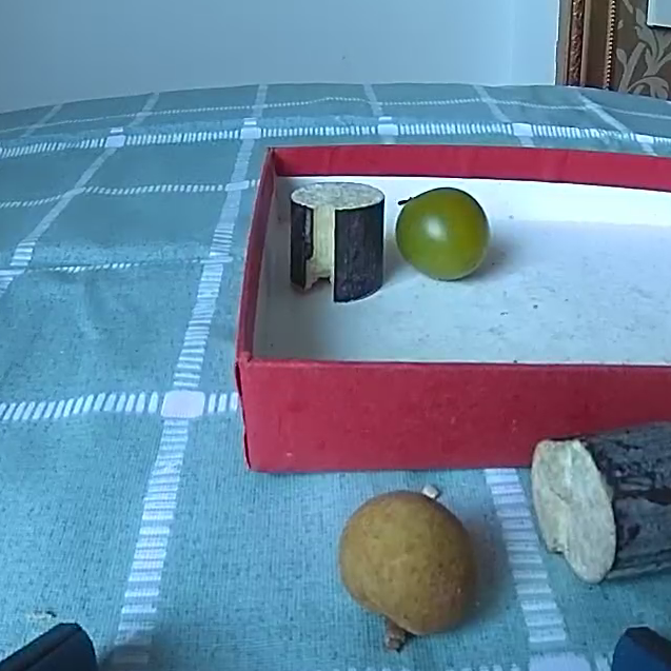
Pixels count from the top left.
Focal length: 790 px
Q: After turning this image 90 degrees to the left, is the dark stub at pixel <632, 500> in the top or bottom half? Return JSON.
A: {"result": "top"}
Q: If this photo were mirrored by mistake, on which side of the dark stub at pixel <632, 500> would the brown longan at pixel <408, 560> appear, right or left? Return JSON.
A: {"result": "right"}
